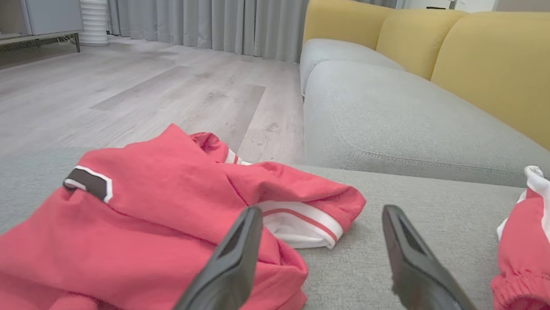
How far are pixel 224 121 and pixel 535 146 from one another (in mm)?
1267

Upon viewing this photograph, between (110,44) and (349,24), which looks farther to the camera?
(110,44)

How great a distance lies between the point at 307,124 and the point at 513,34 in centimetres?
73.9

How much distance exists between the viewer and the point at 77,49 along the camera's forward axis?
8.548ft

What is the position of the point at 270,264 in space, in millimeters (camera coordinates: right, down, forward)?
(-2, 60, 165)

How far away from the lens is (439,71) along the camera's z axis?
55.23 inches

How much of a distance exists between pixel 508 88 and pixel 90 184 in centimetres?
112.9

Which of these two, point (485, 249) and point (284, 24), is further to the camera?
point (284, 24)

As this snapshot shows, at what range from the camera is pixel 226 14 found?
3.397 metres

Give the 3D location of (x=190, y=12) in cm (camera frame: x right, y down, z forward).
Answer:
(-83.6, -143.4, 341.6)

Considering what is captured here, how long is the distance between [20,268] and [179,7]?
368.5cm

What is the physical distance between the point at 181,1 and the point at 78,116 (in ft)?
7.776

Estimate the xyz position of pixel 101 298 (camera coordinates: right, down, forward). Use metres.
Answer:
(-0.083, 0.069, 0.151)

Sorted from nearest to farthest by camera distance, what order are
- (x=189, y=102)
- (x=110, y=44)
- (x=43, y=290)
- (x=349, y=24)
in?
(x=43, y=290) → (x=189, y=102) → (x=349, y=24) → (x=110, y=44)

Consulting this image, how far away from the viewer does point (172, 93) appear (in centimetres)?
189.3

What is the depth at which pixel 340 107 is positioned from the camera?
766mm

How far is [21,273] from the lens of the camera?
0.501ft

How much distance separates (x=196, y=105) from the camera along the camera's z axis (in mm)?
1753

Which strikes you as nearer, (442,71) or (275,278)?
(275,278)

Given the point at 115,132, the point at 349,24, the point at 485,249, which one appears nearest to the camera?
the point at 485,249

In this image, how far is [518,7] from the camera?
1.345 meters

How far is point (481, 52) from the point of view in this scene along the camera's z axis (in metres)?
1.095

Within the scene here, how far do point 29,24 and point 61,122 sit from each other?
3.848ft
